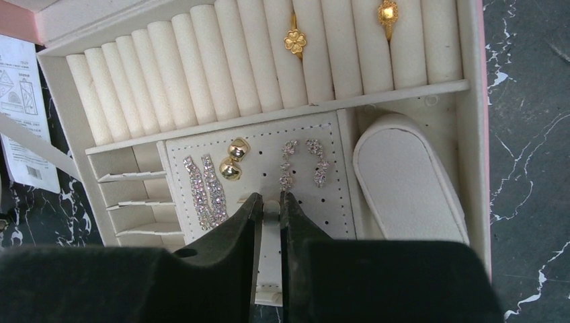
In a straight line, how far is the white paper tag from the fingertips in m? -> 0.342 metres
